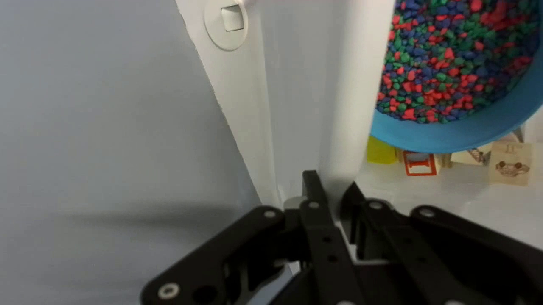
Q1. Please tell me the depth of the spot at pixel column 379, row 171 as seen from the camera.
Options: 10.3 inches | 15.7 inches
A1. 15.7 inches

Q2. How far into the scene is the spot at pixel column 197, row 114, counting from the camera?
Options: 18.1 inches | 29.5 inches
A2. 18.1 inches

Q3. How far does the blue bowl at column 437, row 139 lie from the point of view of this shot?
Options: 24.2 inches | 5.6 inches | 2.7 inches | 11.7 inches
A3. 11.7 inches

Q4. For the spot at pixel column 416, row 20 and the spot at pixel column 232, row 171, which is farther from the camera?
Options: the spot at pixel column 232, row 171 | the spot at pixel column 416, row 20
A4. the spot at pixel column 232, row 171

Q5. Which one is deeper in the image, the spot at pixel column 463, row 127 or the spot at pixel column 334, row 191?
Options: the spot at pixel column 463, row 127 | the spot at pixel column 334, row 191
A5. the spot at pixel column 463, row 127

